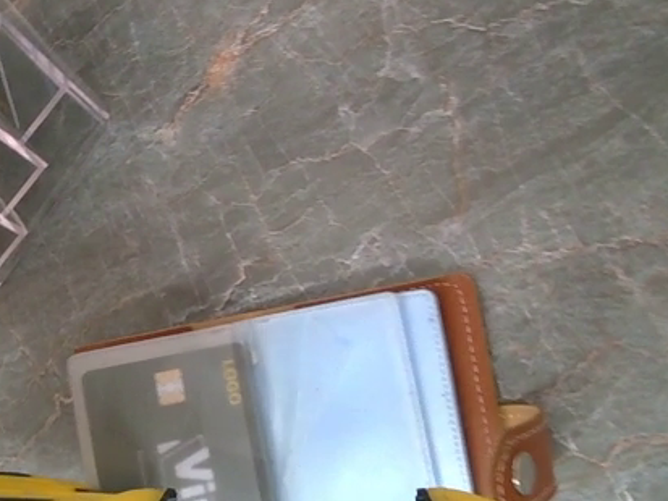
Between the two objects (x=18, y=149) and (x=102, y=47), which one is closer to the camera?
(x=18, y=149)

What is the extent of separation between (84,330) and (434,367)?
14.7 cm

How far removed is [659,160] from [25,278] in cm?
24.1

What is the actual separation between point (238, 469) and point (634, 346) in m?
0.12

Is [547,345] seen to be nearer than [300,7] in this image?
Yes

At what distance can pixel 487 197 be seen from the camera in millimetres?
192

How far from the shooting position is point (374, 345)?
0.19 metres

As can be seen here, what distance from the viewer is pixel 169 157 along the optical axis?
23.7 cm

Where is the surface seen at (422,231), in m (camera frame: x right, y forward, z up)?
(0.027, 0.199, 0.006)

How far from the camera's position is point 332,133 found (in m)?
0.21

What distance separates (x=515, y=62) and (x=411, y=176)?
4.4 cm

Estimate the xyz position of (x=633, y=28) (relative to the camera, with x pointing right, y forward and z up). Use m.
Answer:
(0.081, 0.179, 0.060)

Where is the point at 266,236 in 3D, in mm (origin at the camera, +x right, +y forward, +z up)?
(-24, 220, 5)

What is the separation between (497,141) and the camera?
192mm

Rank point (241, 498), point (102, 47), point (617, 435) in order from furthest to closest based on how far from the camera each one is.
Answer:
1. point (102, 47)
2. point (241, 498)
3. point (617, 435)

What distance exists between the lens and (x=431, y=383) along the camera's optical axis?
18.5cm

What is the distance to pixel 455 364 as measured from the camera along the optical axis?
188 mm

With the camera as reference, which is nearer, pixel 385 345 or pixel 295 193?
pixel 385 345

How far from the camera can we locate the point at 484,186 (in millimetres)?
193

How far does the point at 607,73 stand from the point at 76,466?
239 mm

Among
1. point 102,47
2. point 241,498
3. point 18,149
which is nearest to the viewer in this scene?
point 241,498

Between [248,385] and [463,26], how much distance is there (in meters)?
0.13

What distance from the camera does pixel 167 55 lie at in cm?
23.8
